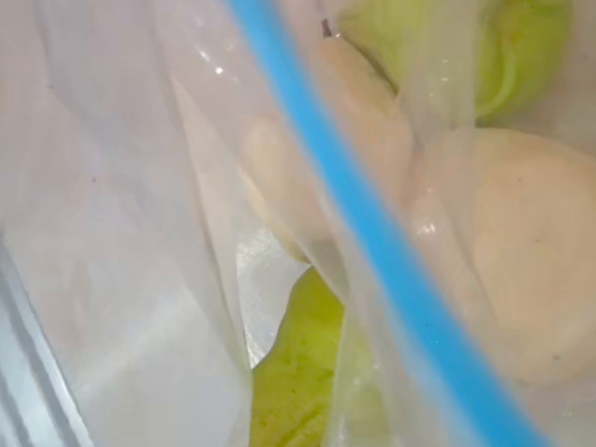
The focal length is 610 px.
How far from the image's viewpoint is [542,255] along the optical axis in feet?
0.70

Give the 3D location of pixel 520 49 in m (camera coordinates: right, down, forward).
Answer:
(0.081, -0.061, 0.239)

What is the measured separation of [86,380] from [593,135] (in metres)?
0.27

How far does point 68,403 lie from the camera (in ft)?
1.11

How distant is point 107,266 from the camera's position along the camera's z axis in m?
0.34

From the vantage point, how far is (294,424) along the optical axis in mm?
250

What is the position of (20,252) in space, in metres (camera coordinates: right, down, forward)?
(-0.171, 0.016, 0.358)

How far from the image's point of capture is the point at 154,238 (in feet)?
1.07

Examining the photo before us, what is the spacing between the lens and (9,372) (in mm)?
354

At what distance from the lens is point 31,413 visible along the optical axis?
0.35 metres

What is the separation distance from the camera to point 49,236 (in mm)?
350

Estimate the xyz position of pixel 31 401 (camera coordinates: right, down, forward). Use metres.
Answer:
(-0.156, 0.096, 0.347)

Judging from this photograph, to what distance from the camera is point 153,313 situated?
0.32 meters
